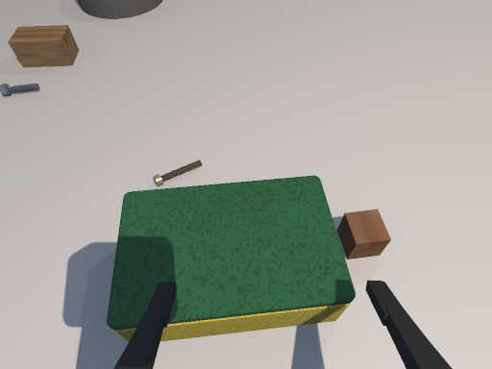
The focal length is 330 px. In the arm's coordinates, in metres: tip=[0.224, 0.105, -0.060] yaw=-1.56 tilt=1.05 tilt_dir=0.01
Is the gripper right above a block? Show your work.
Block: at (363, 233)
Spot straight below the gripper: (268, 301)
Error right in the image ≈ 0.056 m
Error up in the image ≈ 0.042 m
Image right, in the arm's axes = (cos(yaw), sin(yaw)) = (cos(-1.56), sin(-1.56)) = (0.011, -1.000)
Image up, in the arm's axes = (-sin(yaw), cos(yaw)) = (1.000, 0.011)
Move = error right * image right + error up * image up = 0.056 * (0.011, -1.000) + 0.042 * (1.000, 0.011) = (0.043, -0.056) m
New position = tip + move = (0.224, 0.105) + (0.043, -0.056) = (0.267, 0.049) m
Distance to move = sqrt(0.043^2 + (-0.056)^2) = 0.071 m
Lined up (within 0.02 m)? 0.071 >= 0.02, so no
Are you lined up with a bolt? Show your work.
Bolt: at (176, 172)
Spot straight below the gripper: (268, 301)
Error right in the image ≈ -0.058 m
Error up in the image ≈ 0.100 m
Image right, in the arm's axes = (cos(yaw), sin(yaw)) = (cos(-1.56), sin(-1.56)) = (0.011, -1.000)
Image up, in the arm's axes = (-sin(yaw), cos(yaw)) = (1.000, 0.011)
Move = error right * image right + error up * image up = -0.058 * (0.011, -1.000) + 0.100 * (1.000, 0.011) = (0.099, 0.059) m
New position = tip + move = (0.224, 0.105) + (0.099, 0.059) = (0.323, 0.164) m
Distance to move = sqrt(0.099^2 + 0.059^2) = 0.115 m
Lined up (within 0.02 m)? 0.115 >= 0.02, so no
